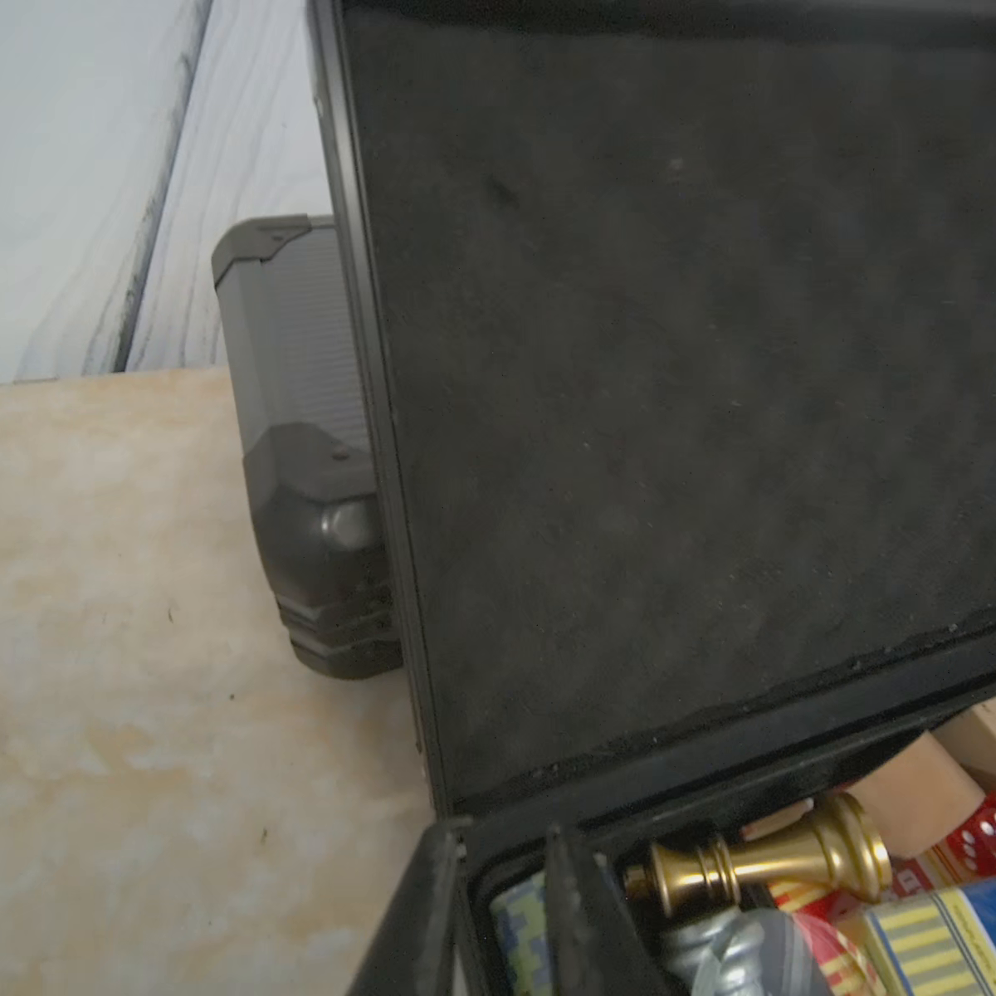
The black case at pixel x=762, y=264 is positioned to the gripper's right.
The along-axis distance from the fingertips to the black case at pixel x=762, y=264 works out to 10 cm.
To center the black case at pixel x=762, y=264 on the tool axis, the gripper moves 8 cm to the right and 8 cm up.
